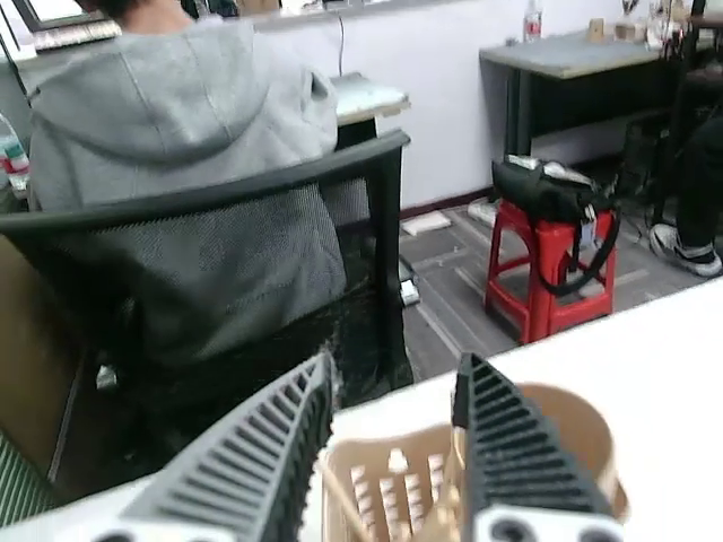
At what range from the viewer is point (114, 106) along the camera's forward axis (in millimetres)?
672

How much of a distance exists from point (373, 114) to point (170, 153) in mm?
1002

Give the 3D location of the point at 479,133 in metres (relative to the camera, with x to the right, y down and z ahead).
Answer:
(0.534, -0.634, 2.345)

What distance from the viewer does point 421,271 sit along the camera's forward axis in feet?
6.785

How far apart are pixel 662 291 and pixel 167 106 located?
1.745m

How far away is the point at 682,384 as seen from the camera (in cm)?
49.1

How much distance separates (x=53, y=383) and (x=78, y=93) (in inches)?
32.39

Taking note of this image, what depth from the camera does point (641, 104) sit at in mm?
2320

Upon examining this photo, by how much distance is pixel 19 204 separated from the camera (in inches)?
52.20

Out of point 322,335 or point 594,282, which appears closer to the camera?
point 322,335

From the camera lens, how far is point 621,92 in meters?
2.254

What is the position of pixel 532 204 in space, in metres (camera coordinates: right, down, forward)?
(0.477, -0.189, 1.438)

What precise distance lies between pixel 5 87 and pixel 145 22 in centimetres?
112.1

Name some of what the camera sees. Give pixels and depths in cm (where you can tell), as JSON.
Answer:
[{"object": "black chair", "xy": [216, 216]}, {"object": "chopsticks", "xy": [346, 503]}, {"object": "cups", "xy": [571, 424], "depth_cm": 26.6}]

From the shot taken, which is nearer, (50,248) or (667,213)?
(50,248)

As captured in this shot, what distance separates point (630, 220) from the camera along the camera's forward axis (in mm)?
2231

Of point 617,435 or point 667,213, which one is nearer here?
point 617,435

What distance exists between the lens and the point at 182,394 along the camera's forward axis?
798mm
